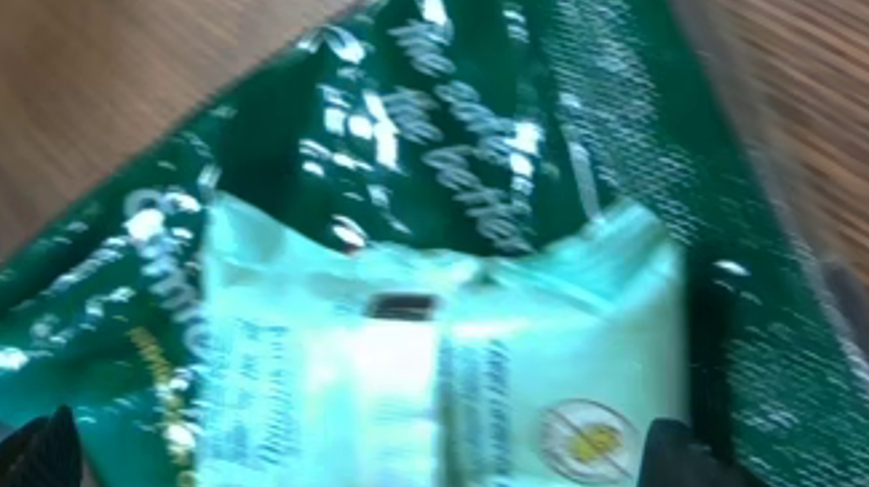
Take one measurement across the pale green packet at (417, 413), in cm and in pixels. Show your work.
Real span ≈ 6.5 cm
Edges: (202, 409), (654, 418)
Apparent span = √((654 − 202)² + (418 − 409)²) = 452 px
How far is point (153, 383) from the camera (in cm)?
16.2
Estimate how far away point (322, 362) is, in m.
0.121
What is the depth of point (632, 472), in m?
0.105
